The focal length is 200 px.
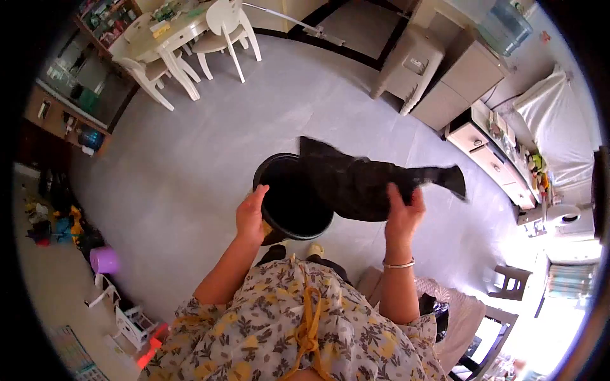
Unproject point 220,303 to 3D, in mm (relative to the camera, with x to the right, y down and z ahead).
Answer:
(-158, 189, 278)

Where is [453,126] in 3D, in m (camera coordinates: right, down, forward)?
(1.181, -0.575, 1.217)

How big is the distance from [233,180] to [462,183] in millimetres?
1298

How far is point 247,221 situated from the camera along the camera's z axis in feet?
1.196

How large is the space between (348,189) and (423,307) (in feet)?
2.976

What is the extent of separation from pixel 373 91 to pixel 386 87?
0.160 meters

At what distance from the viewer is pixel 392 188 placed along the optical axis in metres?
0.315

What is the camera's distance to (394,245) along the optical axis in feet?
1.012

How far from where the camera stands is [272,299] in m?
0.228

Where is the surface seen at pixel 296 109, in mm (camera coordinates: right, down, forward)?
(-112, -678, 1424)

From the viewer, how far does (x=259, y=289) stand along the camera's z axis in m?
0.261

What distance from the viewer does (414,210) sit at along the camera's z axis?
296 millimetres

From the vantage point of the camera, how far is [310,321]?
174 mm

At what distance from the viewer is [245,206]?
0.388 m

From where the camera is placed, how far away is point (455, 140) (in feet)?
4.273

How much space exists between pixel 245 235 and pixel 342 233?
114.0 centimetres

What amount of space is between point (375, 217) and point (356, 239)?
3.290ft

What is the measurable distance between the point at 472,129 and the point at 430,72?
1.982ft
